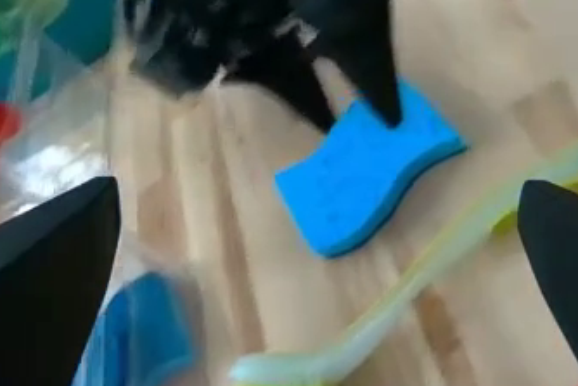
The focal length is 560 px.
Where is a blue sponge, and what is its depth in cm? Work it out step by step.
Pixel: (341, 187)
Edge pixels: (300, 228), (429, 105)
Apparent size = sqrt((429 - 300)^2 + (228 - 105)^2) = 178 px
Real size ≈ 10.4 cm
Distance = focal length * real size / apparent size = 560 * 10.4 / 178 = 32.7 cm
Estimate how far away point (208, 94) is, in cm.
46.8
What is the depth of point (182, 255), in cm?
39.0
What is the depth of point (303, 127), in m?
0.392
